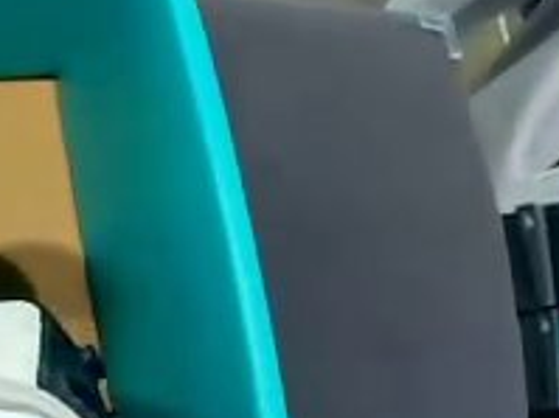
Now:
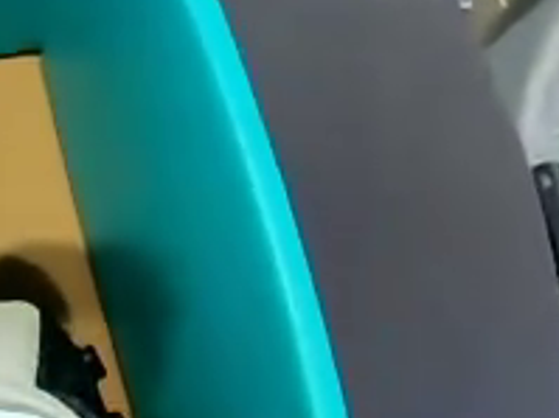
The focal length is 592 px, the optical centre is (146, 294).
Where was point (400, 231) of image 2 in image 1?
[366, 263]
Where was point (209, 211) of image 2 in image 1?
[188, 242]
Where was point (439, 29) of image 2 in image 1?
[424, 81]
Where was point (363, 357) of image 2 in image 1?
[321, 374]
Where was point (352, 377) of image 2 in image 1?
[310, 391]
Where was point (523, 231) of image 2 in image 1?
[486, 271]
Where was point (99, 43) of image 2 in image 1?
[110, 85]
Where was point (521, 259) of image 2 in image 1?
[480, 296]
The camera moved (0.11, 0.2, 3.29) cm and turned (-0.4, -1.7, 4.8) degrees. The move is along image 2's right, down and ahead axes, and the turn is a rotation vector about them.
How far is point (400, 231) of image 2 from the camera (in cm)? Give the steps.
In image 1: (366, 263)
Lens distortion: too large to triangulate
Depth ≈ 30.3 cm
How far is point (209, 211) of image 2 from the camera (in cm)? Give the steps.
In image 1: (188, 242)
Lens distortion: small
With the camera's turn undone = (188, 242) rotated by (0.4, 1.7, -4.8) degrees = (201, 234)
Disparity in y = 234 − 211 = 23 px
Pixels from centre = 234 − 294 = -60 px
Depth = (focal length × move down − pixels from centre × move ahead) ÷ disparity = (592 × 0.2 − (-60) × 3.29) ÷ 23 = (118.4 − (-197.4)) ÷ 23 = 315.8 ÷ 23 = 13.7 cm
